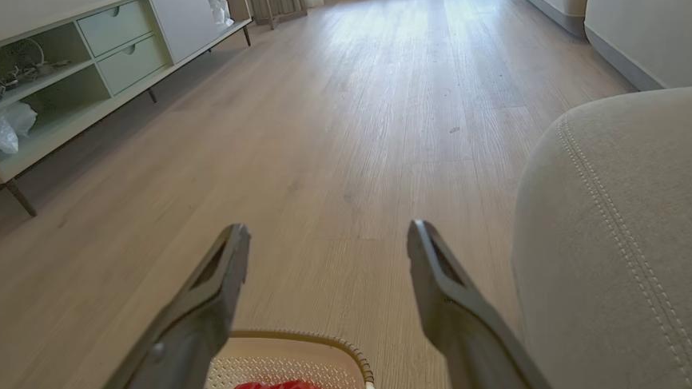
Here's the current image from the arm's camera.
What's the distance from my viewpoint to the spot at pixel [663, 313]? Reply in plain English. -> Maybe 0.25m.
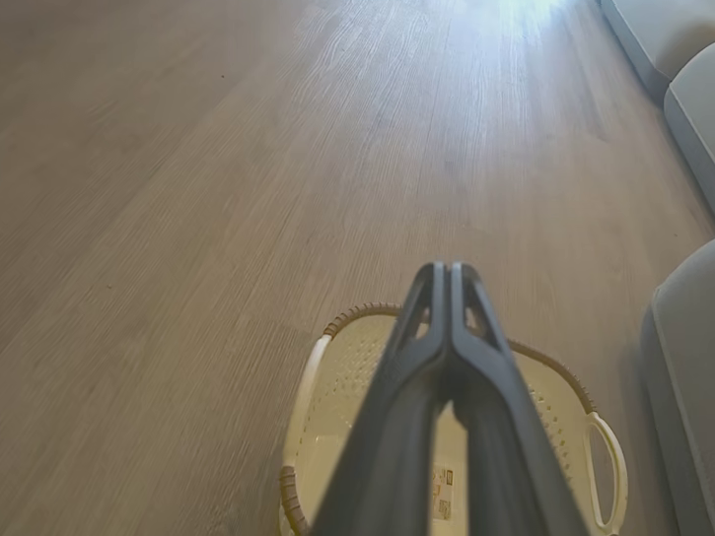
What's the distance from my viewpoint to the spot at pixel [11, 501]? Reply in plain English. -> Maybe 0.47m.
